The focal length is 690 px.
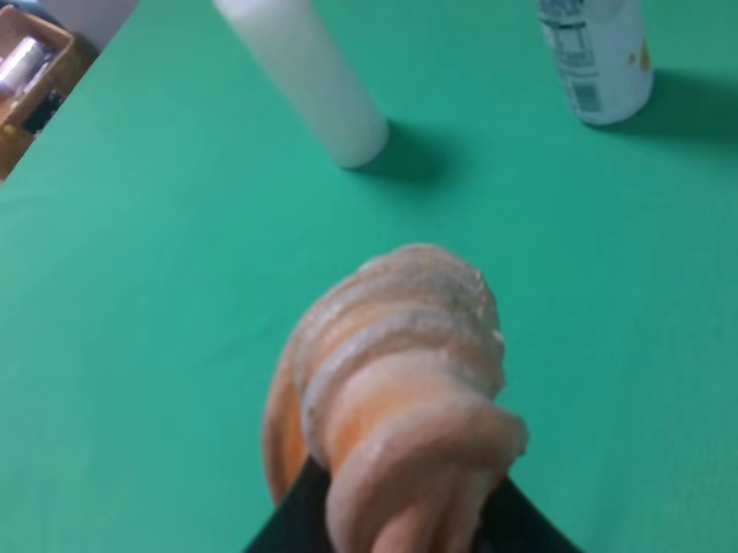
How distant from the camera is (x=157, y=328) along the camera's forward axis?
540 mm

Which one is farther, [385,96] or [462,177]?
[385,96]

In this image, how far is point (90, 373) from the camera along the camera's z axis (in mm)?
549

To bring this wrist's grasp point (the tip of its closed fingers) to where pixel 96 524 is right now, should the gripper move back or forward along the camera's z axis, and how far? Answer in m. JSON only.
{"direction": "back", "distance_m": 0.024}

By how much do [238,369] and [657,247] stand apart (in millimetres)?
276

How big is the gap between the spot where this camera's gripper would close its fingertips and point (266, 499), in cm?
30.9

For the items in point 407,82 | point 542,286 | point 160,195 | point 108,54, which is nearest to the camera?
point 542,286

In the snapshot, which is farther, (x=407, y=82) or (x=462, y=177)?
(x=407, y=82)

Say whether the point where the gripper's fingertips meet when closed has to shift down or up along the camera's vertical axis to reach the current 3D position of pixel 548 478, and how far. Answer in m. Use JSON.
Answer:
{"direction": "down", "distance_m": 0.065}

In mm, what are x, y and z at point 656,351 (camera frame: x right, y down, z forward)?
(145, 35, 349)

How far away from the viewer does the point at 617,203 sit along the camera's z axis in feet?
1.34

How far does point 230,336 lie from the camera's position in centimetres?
49.7

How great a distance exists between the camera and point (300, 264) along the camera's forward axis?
504mm

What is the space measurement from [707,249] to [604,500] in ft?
0.47

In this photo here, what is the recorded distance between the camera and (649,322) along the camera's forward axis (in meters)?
0.36

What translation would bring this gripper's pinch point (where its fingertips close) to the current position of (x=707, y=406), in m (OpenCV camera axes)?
(0.153, 0.027, 0.204)

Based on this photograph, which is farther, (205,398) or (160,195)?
(160,195)

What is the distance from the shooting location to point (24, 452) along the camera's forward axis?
535 mm

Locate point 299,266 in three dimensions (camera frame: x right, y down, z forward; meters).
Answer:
(-0.048, -0.011, 0.504)

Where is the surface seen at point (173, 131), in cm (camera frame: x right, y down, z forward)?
(-19.0, -14.9, 69.2)

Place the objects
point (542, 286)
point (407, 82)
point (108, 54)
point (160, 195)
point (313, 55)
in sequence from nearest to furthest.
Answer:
1. point (542, 286)
2. point (313, 55)
3. point (407, 82)
4. point (160, 195)
5. point (108, 54)

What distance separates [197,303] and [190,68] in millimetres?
331

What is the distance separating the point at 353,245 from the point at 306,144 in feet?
0.44

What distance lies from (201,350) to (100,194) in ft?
0.90

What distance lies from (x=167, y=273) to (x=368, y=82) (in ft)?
0.76

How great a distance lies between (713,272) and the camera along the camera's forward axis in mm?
360

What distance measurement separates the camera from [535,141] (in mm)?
465
